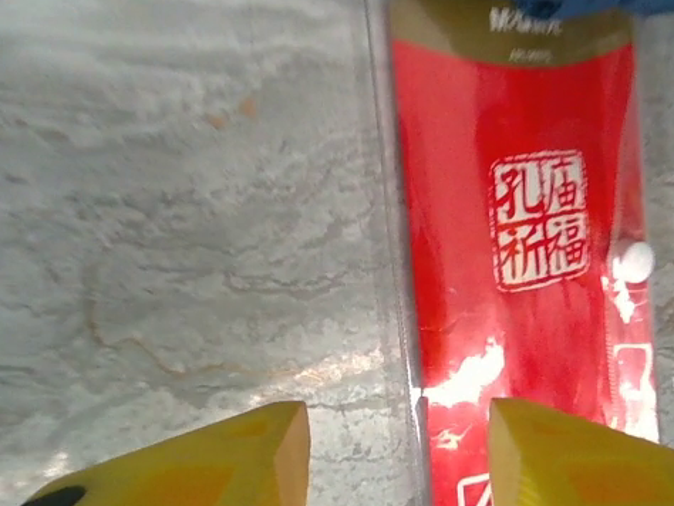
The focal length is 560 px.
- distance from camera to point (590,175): 15.4 cm
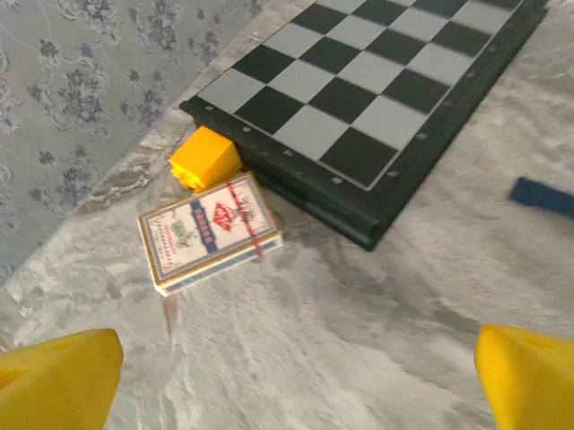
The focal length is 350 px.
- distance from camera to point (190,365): 21.5 cm
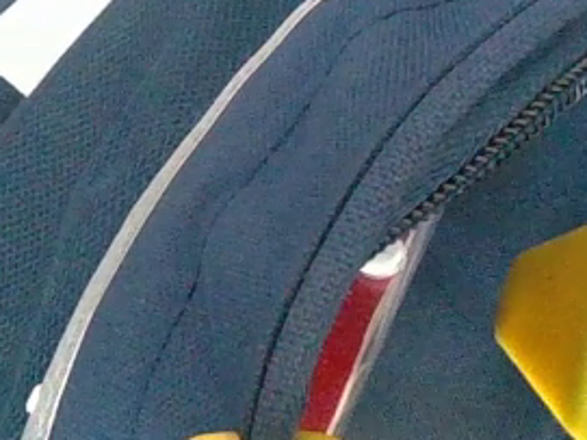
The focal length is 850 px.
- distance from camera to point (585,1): 10.8 cm
